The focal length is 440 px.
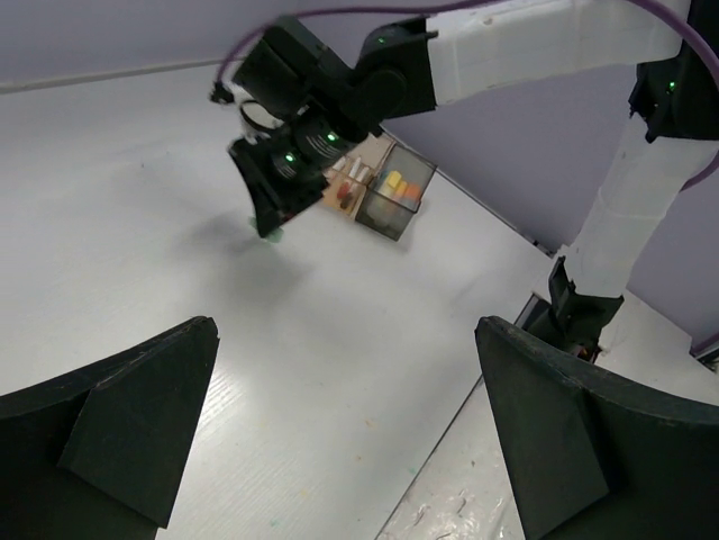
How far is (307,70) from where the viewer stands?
355 mm

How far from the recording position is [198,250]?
51.0 centimetres

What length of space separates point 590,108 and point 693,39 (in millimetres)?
440

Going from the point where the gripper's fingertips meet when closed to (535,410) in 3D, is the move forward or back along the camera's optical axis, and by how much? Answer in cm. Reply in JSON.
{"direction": "back", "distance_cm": 4.7}

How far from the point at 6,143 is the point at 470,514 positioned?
25.78 inches

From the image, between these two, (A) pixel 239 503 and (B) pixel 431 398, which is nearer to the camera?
(A) pixel 239 503

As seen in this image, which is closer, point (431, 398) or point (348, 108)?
point (348, 108)

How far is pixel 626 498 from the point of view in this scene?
0.067 metres

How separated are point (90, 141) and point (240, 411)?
1.348 feet

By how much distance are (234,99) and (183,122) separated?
256mm

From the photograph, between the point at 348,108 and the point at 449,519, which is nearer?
the point at 348,108

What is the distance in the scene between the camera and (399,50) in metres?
0.333

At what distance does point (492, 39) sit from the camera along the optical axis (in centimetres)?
32.7

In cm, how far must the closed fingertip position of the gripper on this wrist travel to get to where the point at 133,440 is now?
7.2

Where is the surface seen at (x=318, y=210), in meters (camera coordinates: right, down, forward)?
(-0.064, -0.094, 0.635)

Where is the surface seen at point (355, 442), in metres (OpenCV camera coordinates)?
(-0.007, 0.163, 0.430)

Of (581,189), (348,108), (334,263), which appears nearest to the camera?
(348,108)

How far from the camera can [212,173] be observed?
1.982 ft

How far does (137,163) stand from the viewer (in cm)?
56.5

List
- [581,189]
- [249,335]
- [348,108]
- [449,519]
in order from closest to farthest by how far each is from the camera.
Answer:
[348,108] < [449,519] < [249,335] < [581,189]

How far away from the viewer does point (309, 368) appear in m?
0.465

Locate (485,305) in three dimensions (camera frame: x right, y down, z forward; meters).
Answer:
(0.178, 0.042, 0.635)

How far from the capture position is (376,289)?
0.575 meters

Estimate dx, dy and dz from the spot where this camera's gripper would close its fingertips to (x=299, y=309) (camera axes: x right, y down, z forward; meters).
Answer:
(-0.068, 0.023, 0.360)

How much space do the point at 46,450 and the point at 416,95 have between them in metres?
0.344

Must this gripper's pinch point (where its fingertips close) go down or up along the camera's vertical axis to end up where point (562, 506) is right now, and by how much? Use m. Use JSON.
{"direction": "down", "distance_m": 0.030}

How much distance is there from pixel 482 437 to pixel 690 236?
511mm
